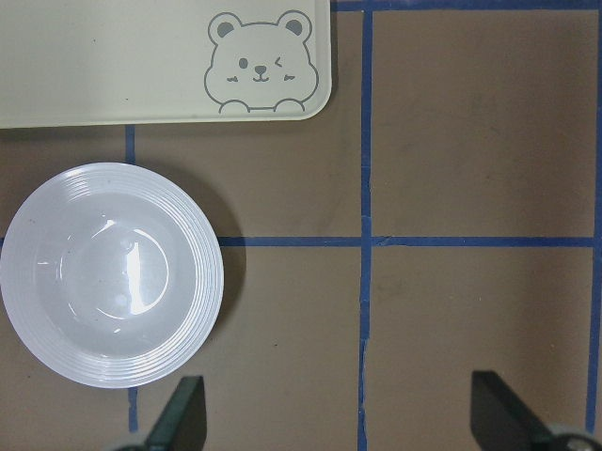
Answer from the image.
- How long would a straight line from the tray @ <114, 84> to the round plate @ <111, 272> be?
- 19.3 cm
- Along the viewing direction, how far away is the tray @ <114, 84>?
- 44.2 cm
- From where this photo was taken, how far away is pixel <335, 428>?
- 46.0 cm
- Estimate the real-world distance between pixel <313, 44> and pixel <335, 428>.
- 39.9 cm
